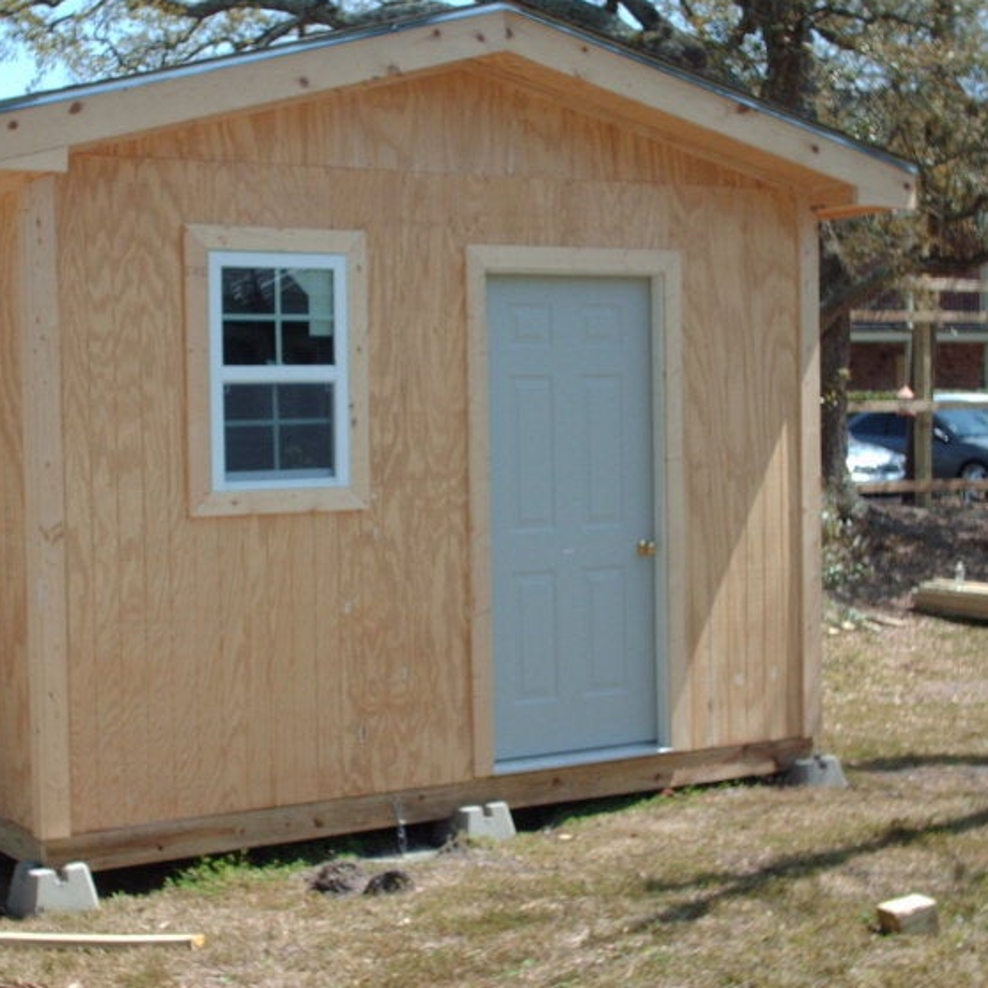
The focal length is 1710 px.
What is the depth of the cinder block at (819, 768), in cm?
821.9
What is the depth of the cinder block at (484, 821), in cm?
735.5
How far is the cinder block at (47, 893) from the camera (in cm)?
647.7
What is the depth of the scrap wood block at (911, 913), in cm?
585.9
